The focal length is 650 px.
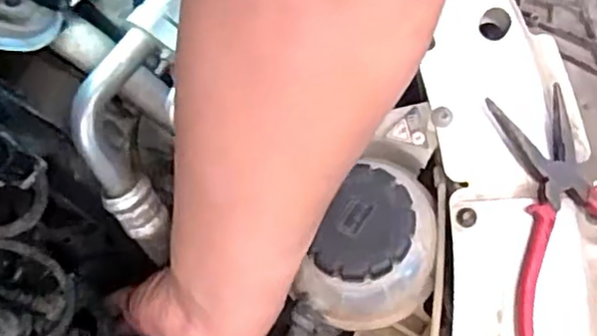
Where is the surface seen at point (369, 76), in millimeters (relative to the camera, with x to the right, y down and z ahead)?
(28, -36, 255)

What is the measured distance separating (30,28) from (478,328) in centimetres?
28.0

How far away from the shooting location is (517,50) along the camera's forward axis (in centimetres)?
42.1

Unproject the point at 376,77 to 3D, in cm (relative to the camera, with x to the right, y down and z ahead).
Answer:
(3.1, -3.6, 25.6)

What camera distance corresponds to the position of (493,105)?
1.316 ft

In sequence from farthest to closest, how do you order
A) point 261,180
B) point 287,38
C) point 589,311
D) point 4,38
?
point 589,311
point 4,38
point 261,180
point 287,38

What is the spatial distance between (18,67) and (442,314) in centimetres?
31.9

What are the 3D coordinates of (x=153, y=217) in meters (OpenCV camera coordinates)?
(-0.088, 0.030, 0.413)

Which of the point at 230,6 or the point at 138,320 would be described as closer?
the point at 230,6

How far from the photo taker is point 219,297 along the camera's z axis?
0.37 m

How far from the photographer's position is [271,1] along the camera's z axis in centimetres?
24.7

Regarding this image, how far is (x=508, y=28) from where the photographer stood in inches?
16.76

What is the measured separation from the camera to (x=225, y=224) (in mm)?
329

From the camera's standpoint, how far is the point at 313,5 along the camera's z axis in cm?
24.2

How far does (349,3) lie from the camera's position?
0.24 metres

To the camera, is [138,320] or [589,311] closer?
[589,311]

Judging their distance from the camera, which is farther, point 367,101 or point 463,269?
point 463,269

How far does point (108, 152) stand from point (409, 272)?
189mm

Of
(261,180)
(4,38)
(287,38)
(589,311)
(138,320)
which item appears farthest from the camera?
(138,320)

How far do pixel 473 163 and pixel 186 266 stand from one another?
0.602 ft

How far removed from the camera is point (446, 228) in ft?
1.32

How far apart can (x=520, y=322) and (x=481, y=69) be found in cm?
16.2

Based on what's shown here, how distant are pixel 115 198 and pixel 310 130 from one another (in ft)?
0.59
